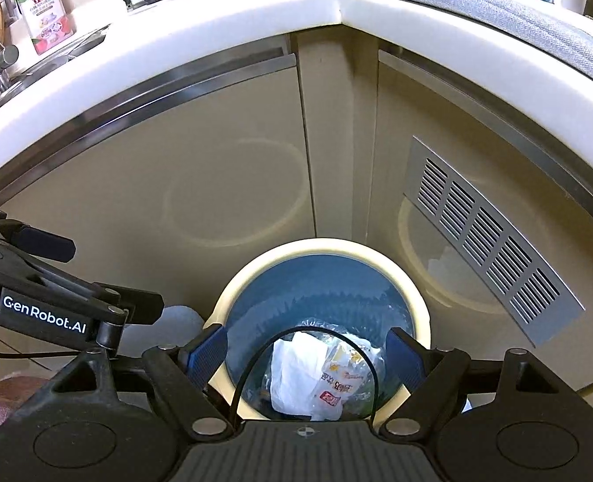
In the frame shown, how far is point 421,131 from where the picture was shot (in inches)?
11.27

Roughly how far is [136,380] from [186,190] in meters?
0.307

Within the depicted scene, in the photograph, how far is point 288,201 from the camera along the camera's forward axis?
44.9cm

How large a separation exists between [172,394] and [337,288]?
0.484 m

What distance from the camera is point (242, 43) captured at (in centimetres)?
25.6

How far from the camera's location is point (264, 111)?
13.06 inches

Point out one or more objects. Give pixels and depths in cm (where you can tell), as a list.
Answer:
- thin black cable [254, 360]
- slatted metal vent [486, 241]: 26.3 cm

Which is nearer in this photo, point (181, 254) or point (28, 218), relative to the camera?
point (28, 218)

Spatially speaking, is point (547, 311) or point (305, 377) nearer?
point (547, 311)

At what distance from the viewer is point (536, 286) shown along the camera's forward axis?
218mm

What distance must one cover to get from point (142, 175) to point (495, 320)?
39.9cm

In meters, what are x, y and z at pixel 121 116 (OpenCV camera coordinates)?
(-0.162, -0.116, 0.258)

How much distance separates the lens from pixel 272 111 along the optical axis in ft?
1.107

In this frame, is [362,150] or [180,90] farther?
[362,150]

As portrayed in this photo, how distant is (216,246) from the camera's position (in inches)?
17.50

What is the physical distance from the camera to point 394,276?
429 mm

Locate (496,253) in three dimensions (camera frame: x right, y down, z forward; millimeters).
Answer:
(179, 10, 256)

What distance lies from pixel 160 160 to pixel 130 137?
44mm
